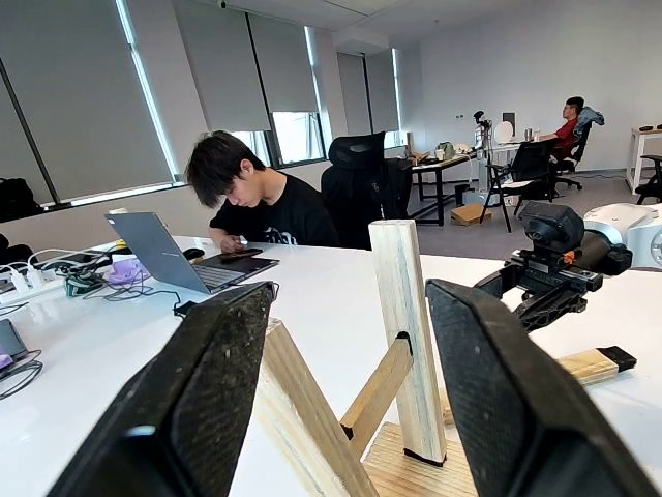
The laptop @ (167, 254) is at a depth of 777 mm.
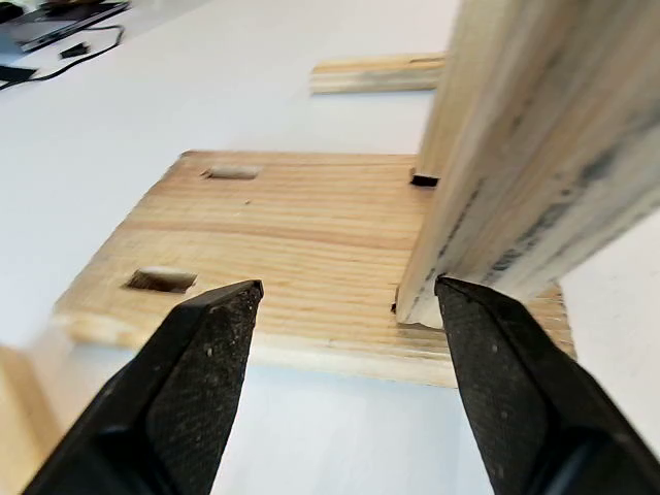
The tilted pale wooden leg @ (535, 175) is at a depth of 67 mm.
